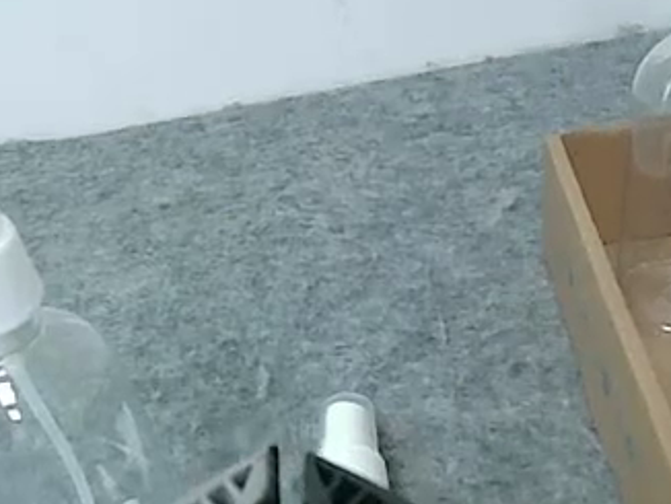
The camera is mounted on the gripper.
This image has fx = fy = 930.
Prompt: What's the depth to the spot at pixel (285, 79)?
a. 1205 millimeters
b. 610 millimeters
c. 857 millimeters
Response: b

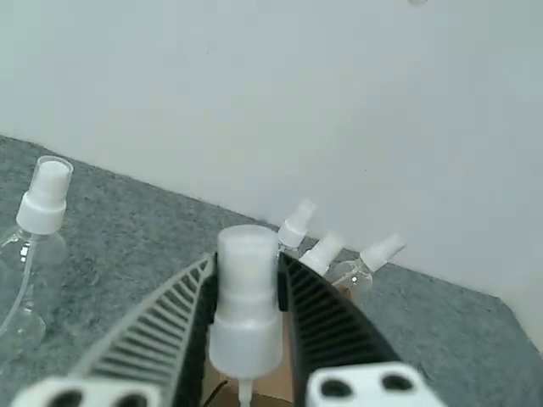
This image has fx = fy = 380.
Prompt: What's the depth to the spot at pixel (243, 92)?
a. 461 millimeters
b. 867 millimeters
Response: a

